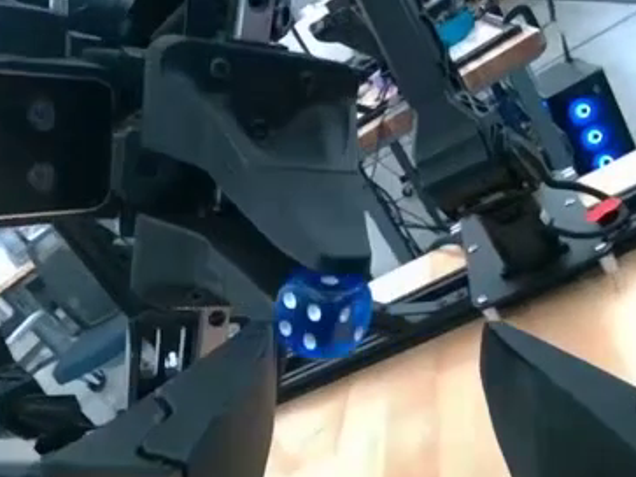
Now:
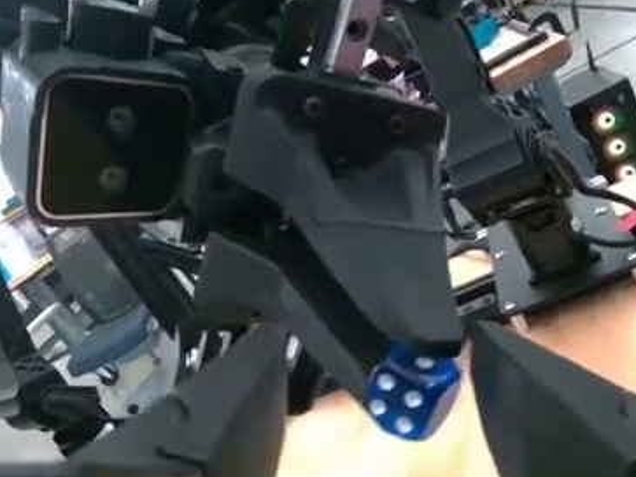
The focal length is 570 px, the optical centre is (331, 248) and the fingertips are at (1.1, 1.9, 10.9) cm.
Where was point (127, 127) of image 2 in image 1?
[49, 123]
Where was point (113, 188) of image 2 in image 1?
[42, 186]
